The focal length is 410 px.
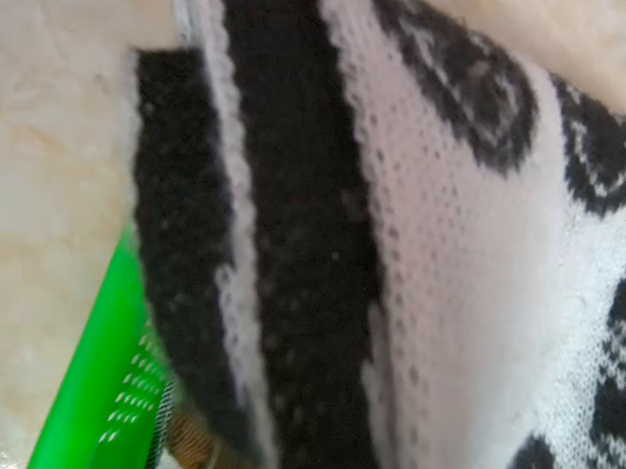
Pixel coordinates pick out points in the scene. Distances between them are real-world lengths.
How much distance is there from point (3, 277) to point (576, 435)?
284 mm

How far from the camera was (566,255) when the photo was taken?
0.117 metres

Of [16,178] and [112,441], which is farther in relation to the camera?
[16,178]

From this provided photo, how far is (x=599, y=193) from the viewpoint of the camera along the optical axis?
11.9 cm

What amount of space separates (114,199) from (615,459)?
27.5cm

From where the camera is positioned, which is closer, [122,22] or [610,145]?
[610,145]

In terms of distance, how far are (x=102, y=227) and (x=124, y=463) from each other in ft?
0.398

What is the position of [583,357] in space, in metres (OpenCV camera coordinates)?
(0.095, 0.041, 0.133)

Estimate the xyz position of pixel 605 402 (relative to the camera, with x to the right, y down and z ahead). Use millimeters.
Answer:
(104, 56, 135)

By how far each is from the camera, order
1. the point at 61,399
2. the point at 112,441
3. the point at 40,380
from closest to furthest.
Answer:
the point at 61,399, the point at 112,441, the point at 40,380

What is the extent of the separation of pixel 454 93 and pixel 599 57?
414 millimetres

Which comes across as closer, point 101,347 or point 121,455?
point 101,347

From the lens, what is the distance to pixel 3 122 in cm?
25.8

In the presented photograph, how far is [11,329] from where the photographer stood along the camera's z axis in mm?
252

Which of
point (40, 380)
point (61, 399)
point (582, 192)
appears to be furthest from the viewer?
point (40, 380)

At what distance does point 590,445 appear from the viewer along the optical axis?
135 millimetres

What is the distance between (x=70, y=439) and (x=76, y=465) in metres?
0.010

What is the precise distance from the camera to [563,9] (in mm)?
362

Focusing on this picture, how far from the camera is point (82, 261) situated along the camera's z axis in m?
0.261

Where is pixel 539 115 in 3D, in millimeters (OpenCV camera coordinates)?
(60, -29, 99)

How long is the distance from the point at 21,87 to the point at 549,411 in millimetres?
307

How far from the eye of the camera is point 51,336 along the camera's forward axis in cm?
25.5

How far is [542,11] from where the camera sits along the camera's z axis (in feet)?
1.168
